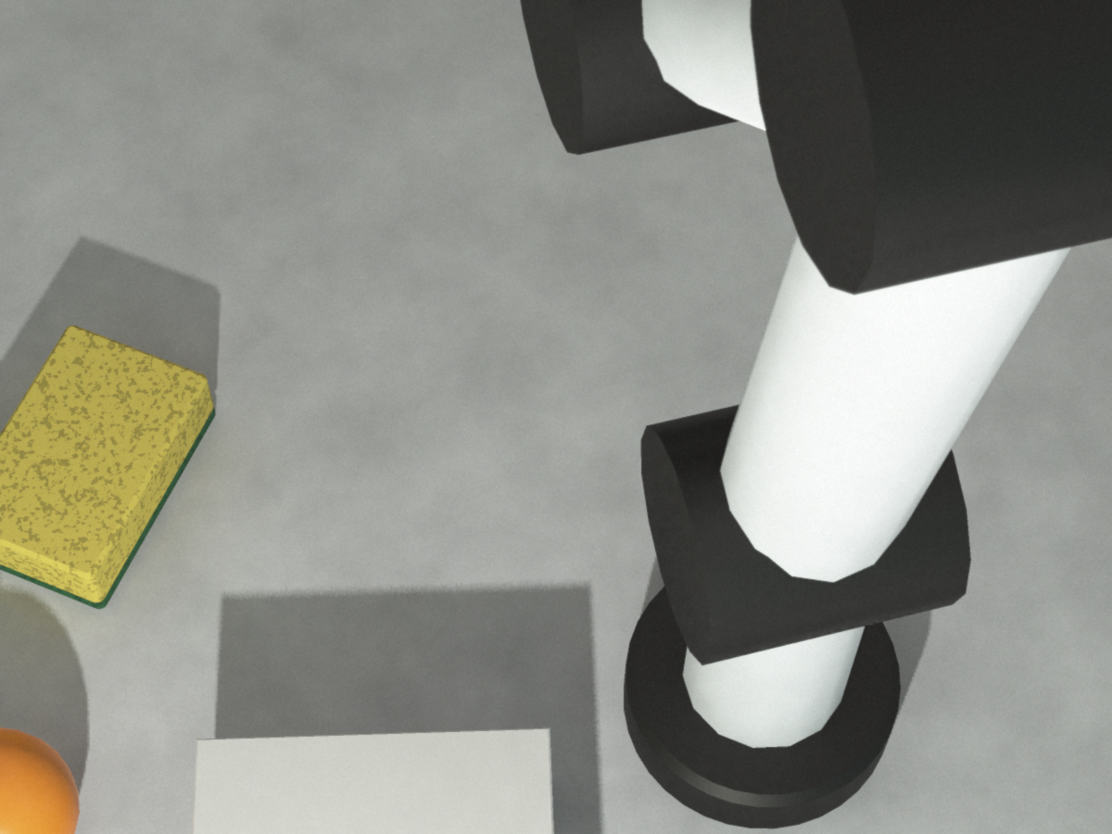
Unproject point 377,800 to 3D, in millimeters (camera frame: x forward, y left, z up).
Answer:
(902, 72, -154)

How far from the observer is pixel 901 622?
100.2cm

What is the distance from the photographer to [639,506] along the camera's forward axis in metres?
1.03

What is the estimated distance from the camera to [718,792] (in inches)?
36.51

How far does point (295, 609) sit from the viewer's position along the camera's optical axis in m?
1.00

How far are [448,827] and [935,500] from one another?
0.815 feet

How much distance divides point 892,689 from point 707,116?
13.91 inches

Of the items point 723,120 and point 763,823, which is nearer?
point 723,120

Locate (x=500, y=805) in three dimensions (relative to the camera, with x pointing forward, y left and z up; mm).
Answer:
(901, 22, -156)

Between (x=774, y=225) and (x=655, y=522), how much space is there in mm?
302

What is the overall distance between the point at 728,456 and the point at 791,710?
177 millimetres

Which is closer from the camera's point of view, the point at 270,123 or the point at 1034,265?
the point at 1034,265

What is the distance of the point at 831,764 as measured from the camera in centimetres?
93.1

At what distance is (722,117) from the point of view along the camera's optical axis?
68.3 centimetres

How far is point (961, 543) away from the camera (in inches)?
31.13

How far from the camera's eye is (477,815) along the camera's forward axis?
899 millimetres

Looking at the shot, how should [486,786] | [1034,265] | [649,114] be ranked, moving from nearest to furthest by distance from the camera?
[1034,265]
[649,114]
[486,786]
